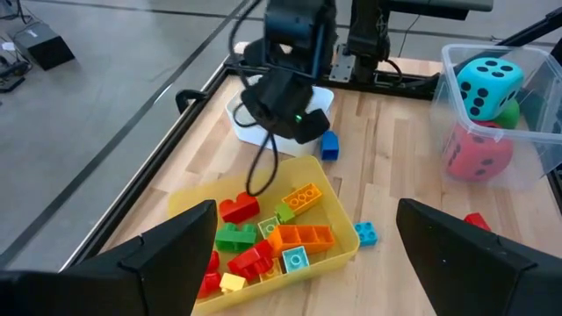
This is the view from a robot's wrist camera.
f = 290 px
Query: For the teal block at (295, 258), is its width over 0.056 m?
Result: no
